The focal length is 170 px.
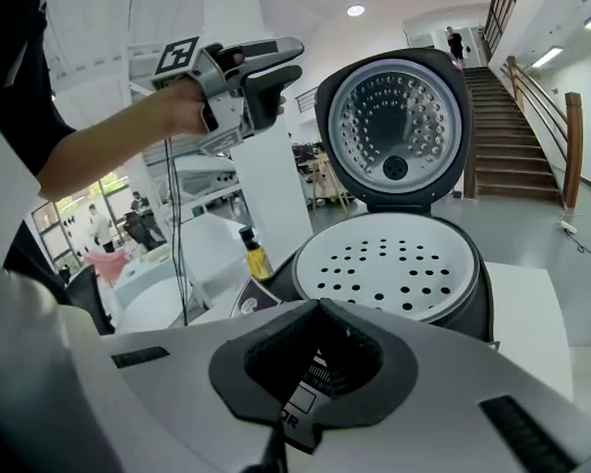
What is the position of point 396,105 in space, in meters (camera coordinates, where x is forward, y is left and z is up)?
(0.200, -0.158, 0.212)

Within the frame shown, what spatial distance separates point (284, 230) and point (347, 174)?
0.662 metres

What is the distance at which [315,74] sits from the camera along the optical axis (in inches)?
199.16

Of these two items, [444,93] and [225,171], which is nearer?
[444,93]

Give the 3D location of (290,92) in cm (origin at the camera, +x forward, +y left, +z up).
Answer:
(608.6, 41.8, 628.9)

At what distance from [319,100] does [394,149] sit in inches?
6.50

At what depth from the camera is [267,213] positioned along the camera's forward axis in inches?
34.76

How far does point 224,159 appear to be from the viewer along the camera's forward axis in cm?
95.5

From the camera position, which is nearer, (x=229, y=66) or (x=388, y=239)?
(x=229, y=66)

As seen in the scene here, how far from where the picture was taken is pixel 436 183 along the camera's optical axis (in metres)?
0.224

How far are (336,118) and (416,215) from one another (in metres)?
0.229

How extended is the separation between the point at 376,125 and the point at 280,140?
66.1cm

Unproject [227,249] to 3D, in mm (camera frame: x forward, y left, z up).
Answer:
(1203, 479, -97)

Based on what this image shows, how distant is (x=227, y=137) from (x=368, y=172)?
254mm

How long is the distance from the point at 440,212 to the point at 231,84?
2072 mm

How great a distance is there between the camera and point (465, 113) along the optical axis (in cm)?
13.4

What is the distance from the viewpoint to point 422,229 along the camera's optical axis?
23.8 cm

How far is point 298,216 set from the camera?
97.9 centimetres

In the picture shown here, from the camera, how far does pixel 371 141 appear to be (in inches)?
10.41

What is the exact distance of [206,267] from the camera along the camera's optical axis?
3.400ft

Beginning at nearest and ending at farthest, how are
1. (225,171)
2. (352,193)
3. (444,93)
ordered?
(444,93) < (352,193) < (225,171)

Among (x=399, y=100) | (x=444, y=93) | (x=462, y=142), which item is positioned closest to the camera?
(x=444, y=93)

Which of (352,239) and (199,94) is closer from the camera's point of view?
(199,94)
